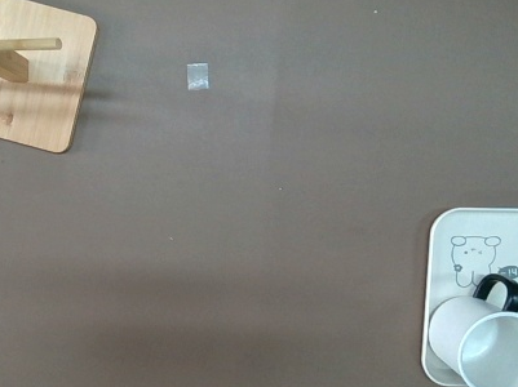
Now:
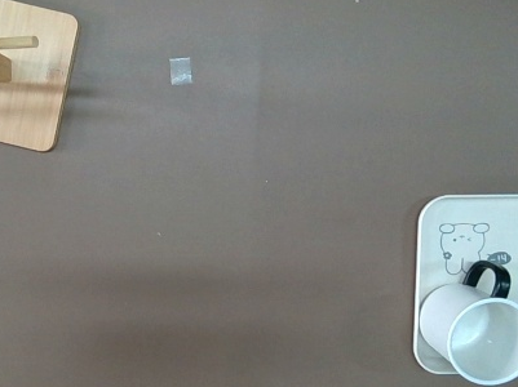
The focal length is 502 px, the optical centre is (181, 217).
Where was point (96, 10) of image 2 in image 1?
[115, 14]
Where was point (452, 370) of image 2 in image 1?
[461, 383]
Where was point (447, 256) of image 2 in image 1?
[458, 268]
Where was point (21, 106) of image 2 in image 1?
[37, 107]
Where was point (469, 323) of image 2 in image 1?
[479, 336]
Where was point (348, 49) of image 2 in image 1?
[365, 60]
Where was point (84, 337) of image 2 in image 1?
[93, 339]
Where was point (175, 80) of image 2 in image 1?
[191, 85]
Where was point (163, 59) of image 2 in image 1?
[180, 64]
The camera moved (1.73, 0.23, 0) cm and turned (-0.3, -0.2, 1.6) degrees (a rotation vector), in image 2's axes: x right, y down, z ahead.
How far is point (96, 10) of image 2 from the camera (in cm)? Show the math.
Same point in image 1: (115, 14)
Lens distortion: small
Without the rotation = (115, 14) rotated by (0.3, 0.2, -1.6) degrees = (111, 13)
Parallax in x = 111 − 96 = 15 px
Pixels from centre = 111 − 181 = -70 px
Depth = (focal length × move right − pixels from centre × move ahead) ÷ parallax = (502 × 1.73 − (-70) × 0) ÷ 15 = (868.46 − 0) ÷ 15 = 868.46 ÷ 15 = 57.9 cm
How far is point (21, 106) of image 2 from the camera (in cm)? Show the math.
Same point in image 1: (37, 107)
Lens distortion: small
Without the rotation = (37, 107) rotated by (0.3, 0.2, -1.6) degrees = (36, 108)
Parallax in x = 36 − 21 = 15 px
Pixels from centre = 36 − 181 = -145 px
Depth = (focal length × move right − pixels from centre × move ahead) ÷ parallax = (502 × 1.73 − (-145) × 0) ÷ 15 = (868.46 − 0) ÷ 15 = 868.46 ÷ 15 = 57.9 cm
